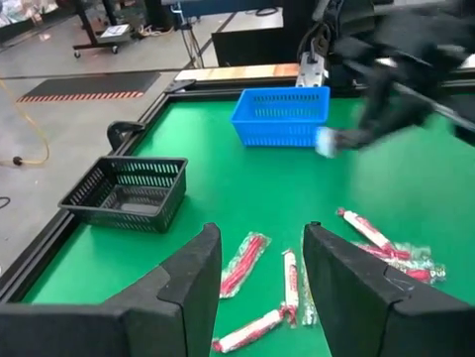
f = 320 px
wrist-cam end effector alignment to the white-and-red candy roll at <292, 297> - right: 4.8 centimetres, down: 16.5 centimetres
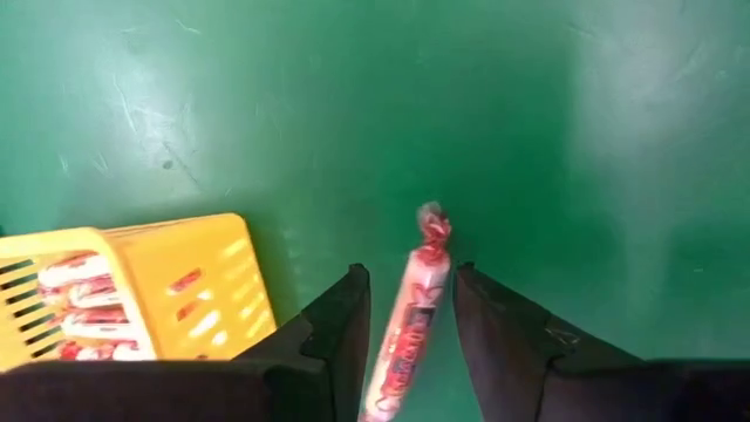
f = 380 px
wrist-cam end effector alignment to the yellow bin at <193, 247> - left: 6.1 centimetres, up: 1.1 centimetres
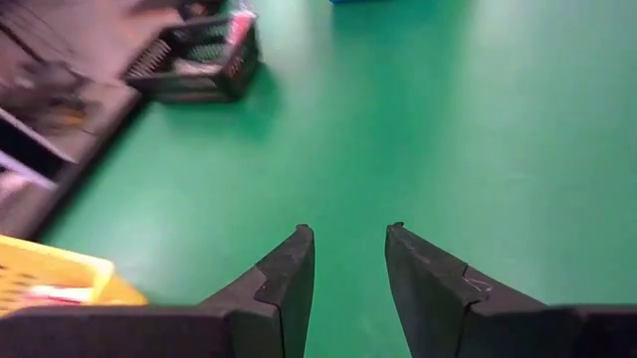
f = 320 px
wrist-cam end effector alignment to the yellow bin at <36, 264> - left: 24.1 centimetres, down: 9.5 centimetres
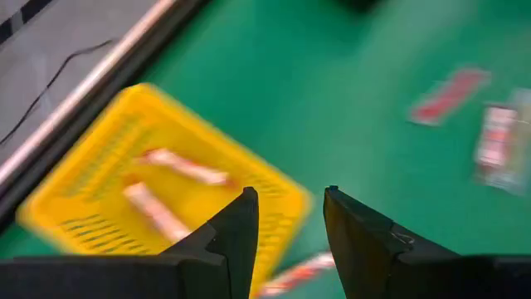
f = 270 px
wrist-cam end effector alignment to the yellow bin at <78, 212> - left: 15.2 centimetres, down: 5.5 centimetres
